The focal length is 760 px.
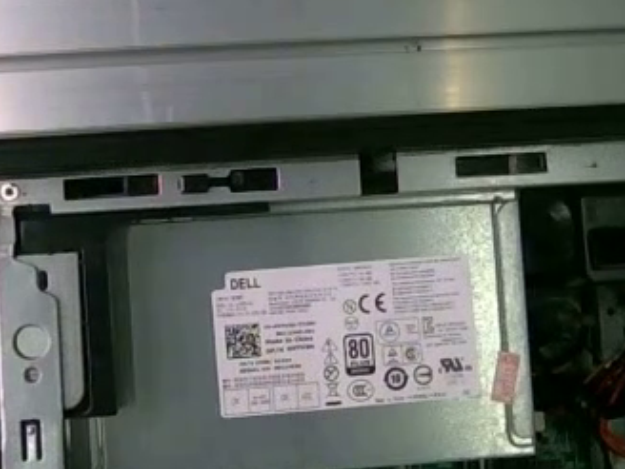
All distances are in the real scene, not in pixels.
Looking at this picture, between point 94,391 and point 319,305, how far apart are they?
69 millimetres

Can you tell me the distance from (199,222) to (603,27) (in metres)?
0.289

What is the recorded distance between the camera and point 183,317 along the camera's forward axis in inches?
8.55

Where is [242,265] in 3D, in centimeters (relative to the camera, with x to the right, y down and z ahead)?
(-2.1, 0.9, 22.1)

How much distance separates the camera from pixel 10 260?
0.643 feet

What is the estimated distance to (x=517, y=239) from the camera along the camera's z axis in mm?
235

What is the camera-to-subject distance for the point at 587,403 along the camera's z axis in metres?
0.353

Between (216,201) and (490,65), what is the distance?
24.1 centimetres

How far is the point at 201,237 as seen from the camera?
21.9 cm

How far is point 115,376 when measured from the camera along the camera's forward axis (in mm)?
212

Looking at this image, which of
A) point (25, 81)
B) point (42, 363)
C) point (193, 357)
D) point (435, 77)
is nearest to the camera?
point (42, 363)

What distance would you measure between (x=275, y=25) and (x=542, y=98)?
0.143 meters

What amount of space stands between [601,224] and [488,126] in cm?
5.0

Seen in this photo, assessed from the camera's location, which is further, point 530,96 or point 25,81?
point 530,96

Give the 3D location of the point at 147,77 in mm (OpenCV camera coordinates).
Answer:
(-83, -79, 374)

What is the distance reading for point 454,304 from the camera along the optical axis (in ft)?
0.759

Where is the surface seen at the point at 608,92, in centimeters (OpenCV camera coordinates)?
(15.1, -7.3, 41.6)

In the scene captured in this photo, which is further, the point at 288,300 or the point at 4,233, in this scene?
the point at 288,300

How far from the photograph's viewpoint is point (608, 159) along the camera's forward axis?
23.2cm

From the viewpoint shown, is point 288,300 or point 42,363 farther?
point 288,300

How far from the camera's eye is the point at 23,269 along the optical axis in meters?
0.196

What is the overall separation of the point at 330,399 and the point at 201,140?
0.084 meters

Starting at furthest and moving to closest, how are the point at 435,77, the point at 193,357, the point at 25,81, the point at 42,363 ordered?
the point at 435,77 > the point at 25,81 > the point at 193,357 > the point at 42,363
